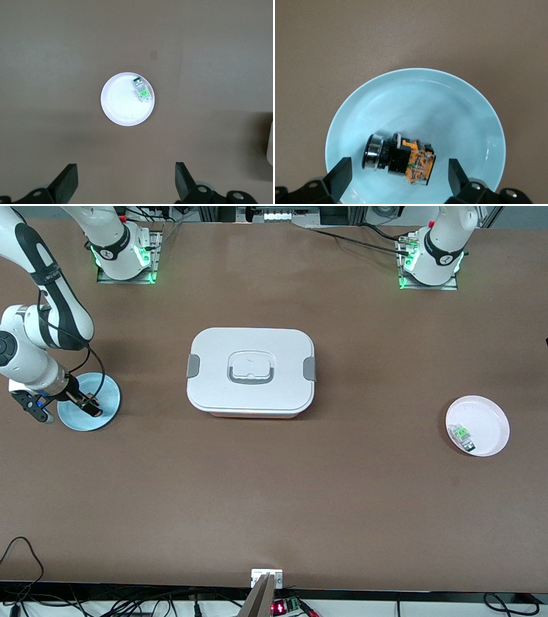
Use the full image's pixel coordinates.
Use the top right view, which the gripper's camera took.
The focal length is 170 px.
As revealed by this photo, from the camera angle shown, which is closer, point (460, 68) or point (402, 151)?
point (402, 151)

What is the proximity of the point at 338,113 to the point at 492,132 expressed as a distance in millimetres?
160

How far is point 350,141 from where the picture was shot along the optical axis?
18.0cm

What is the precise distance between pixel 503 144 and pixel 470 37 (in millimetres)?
119

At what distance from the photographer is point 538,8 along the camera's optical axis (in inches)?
6.69

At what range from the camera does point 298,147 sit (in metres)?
0.184

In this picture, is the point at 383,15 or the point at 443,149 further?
the point at 443,149

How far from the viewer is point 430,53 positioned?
0.570ft

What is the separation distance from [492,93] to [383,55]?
12.6cm

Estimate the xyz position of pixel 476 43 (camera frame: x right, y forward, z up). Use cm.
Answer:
(6.7, 17.3, 6.3)

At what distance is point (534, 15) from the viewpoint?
0.171 metres

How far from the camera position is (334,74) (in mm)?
174

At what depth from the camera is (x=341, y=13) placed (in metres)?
0.166

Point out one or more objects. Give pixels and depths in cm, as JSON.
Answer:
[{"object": "orange switch", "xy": [398, 160], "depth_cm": 15.6}, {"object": "blue plate", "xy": [446, 102], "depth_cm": 17.9}]

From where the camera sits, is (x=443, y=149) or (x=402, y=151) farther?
(x=443, y=149)

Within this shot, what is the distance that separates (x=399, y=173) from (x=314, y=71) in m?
0.138

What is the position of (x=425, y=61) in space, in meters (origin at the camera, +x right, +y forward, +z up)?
(0.014, 0.175, 0.043)

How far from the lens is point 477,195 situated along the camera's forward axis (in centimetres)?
9.7
